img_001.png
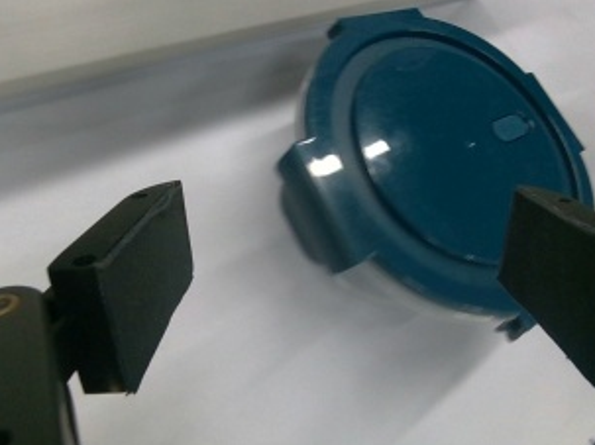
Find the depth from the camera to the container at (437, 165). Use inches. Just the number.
6.7
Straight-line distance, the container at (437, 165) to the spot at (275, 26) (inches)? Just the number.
5.6
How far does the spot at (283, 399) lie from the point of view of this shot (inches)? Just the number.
7.3
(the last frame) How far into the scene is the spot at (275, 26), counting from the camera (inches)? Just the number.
9.9
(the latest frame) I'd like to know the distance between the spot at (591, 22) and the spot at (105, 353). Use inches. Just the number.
20.5
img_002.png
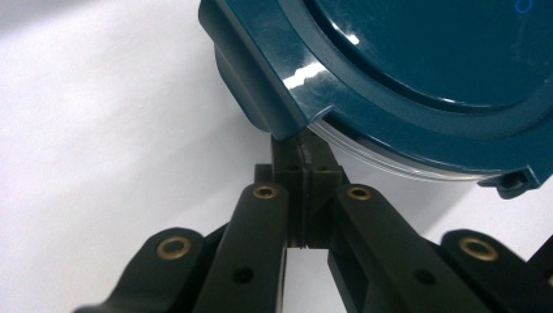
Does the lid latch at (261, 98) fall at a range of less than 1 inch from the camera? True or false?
False.
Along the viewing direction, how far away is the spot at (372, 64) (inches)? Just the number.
3.3
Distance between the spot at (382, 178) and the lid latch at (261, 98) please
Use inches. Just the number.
3.9
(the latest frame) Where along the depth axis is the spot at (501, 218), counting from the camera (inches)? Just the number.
6.5
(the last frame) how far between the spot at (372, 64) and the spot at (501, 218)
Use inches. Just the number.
5.8
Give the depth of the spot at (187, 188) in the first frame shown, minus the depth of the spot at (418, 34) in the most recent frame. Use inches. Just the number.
4.8
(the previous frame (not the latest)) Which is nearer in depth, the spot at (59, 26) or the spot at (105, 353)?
spot at (105, 353)
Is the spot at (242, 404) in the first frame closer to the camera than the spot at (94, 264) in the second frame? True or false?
False.
